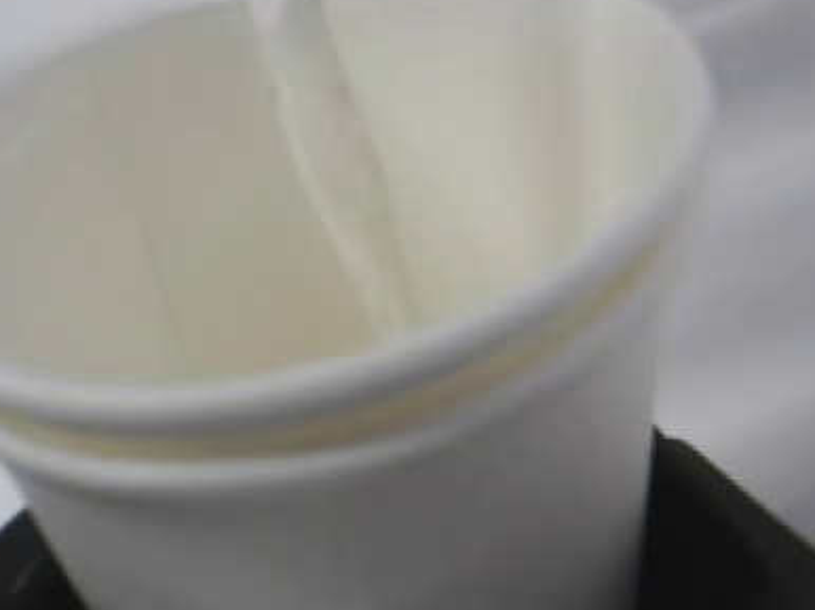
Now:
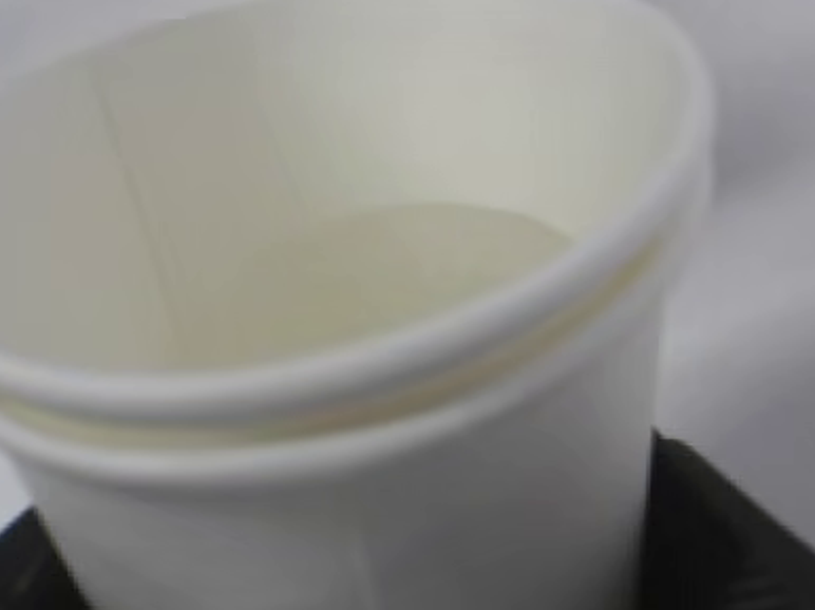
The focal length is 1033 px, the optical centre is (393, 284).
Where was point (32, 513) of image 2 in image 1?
on the gripper
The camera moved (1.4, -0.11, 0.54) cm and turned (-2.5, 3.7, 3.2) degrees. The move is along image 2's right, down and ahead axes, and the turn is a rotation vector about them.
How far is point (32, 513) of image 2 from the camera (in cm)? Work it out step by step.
Match in image 1: it moves with the camera, so can't triangulate
Depth ≈ 9.8 cm
